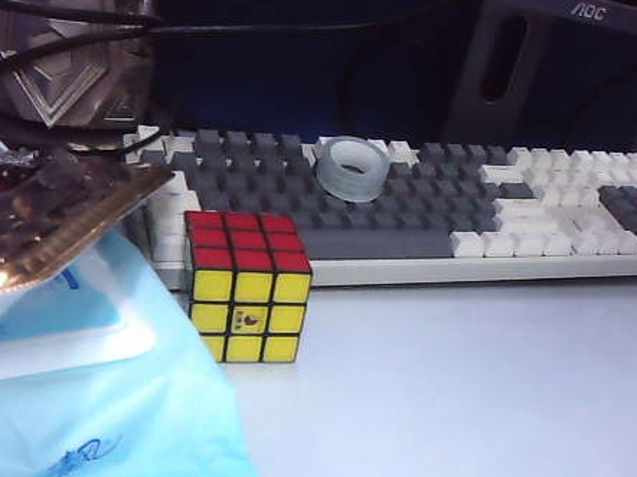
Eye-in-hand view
(1) Please report the distance between the lens and the colourful puzzle cube near (250, 273). Round it. Say it as you would aloud.
Solution: Thirty centimetres.
(2) For a two-finger grasp, how wide is the colourful puzzle cube near (250, 273)? Round it. Say it as you would aloud.
Solution: Five centimetres.
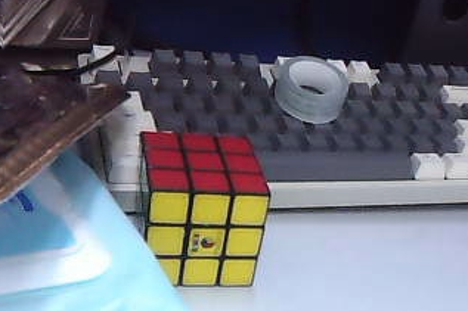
(3) Please report the distance between the lens and the colourful puzzle cube. Round it. Say it as you would aloud.
Solution: Thirty centimetres.
